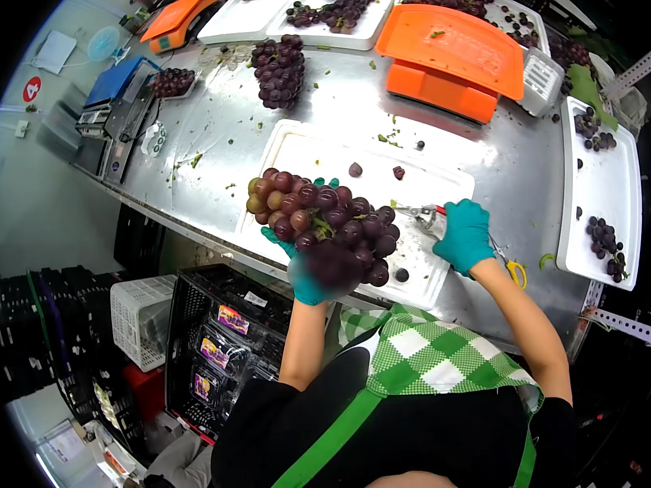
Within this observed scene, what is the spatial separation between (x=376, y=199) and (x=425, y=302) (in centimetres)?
21.8

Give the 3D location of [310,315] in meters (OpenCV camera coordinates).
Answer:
(-0.025, 0.108, 0.371)

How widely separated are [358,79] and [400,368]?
59.7 cm

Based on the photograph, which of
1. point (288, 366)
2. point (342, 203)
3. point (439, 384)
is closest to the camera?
point (439, 384)

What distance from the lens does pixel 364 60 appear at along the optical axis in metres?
0.498

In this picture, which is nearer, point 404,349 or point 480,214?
point 404,349

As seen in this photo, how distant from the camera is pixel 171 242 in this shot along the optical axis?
175.5cm

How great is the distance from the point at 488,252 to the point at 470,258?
0.113 ft

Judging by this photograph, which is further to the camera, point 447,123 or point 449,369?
point 447,123

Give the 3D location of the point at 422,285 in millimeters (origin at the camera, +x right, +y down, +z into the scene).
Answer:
(185, 80, 448)

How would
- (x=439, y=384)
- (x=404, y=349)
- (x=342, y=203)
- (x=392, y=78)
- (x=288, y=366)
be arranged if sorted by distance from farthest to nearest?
(x=392, y=78)
(x=288, y=366)
(x=342, y=203)
(x=404, y=349)
(x=439, y=384)

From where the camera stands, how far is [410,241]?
1.497 ft

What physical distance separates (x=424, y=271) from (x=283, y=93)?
46.8cm

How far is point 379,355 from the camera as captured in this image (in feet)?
0.665

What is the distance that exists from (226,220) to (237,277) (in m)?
0.243

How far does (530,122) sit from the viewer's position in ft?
1.361

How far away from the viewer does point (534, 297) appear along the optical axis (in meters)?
0.415

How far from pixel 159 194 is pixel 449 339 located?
2.628 feet

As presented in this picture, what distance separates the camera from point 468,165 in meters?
0.457

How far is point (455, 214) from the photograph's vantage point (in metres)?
0.348

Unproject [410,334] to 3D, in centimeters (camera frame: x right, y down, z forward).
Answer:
(8.1, 8.8, 22.1)

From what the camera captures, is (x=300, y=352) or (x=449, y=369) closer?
(x=449, y=369)

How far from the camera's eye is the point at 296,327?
37.7 centimetres
